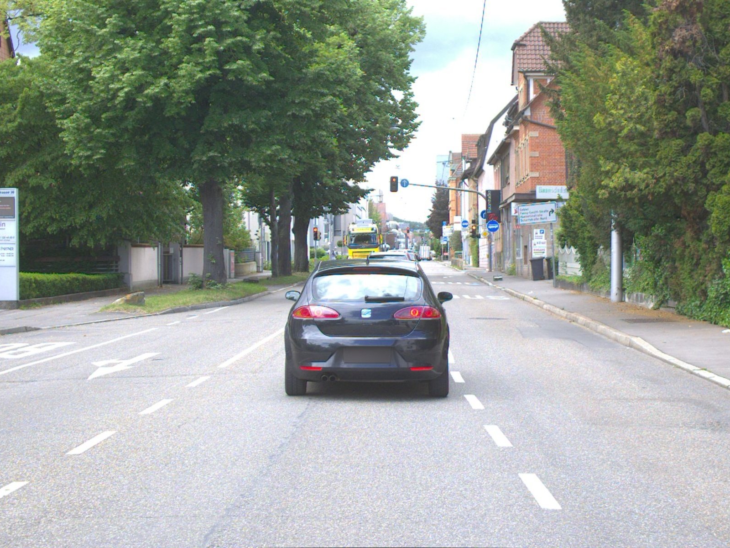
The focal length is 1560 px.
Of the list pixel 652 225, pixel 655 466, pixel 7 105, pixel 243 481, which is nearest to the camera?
pixel 243 481

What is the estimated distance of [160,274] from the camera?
61241 mm

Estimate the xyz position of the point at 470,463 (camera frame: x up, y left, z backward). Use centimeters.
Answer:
(-139, -78, -1154)

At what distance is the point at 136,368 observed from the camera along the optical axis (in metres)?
22.1

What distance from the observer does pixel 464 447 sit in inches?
489

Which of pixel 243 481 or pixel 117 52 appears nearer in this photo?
pixel 243 481

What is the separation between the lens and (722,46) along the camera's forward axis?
27779mm

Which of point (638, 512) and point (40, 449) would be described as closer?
point (638, 512)

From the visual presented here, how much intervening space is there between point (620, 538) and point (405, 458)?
3306 millimetres

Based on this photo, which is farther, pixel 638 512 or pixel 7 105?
pixel 7 105

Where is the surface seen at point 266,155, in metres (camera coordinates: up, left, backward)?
(3.73, 3.11, -49.53)

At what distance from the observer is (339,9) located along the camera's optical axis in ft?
164

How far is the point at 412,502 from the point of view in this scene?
9459mm

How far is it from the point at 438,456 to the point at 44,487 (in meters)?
3.02

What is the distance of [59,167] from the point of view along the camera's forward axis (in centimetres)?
5506

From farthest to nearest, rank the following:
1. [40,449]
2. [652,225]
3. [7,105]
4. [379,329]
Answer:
[7,105], [652,225], [379,329], [40,449]

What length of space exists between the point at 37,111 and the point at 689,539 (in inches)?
1883

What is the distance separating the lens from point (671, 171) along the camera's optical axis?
93.8 feet

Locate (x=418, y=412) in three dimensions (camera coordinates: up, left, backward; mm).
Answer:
(-1337, -519, -15260)

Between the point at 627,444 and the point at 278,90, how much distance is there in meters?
36.7

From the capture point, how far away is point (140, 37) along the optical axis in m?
52.7

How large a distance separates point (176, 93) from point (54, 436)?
1372 inches

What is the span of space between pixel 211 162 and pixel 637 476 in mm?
39321
